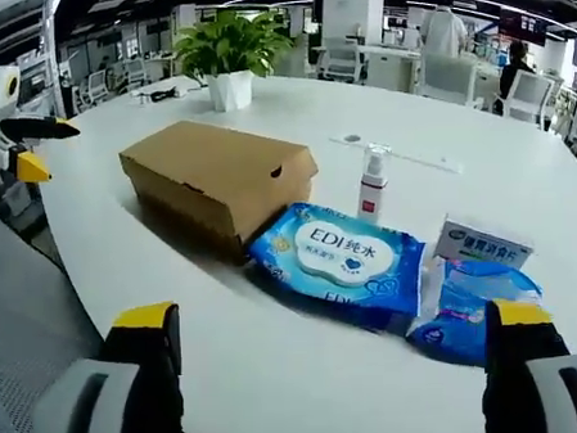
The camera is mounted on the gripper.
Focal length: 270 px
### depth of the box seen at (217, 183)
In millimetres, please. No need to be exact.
303

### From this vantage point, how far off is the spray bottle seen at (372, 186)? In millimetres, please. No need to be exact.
298

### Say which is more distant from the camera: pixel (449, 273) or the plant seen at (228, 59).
plant seen at (228, 59)

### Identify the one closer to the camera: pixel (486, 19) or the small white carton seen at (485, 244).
small white carton seen at (485, 244)

